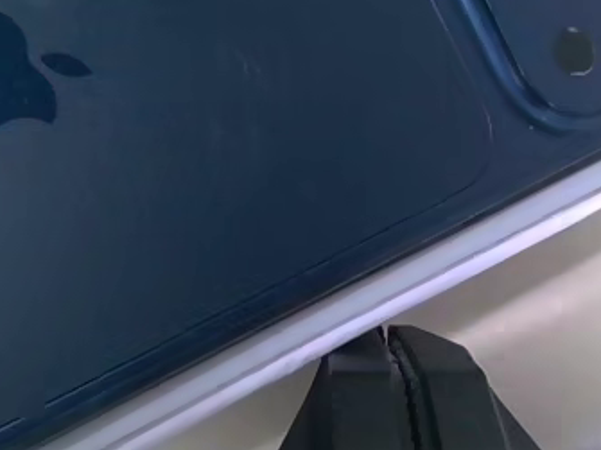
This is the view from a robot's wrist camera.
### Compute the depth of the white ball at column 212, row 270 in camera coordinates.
I don't see a white ball.

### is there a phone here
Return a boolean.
True

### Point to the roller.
I don't see a roller.

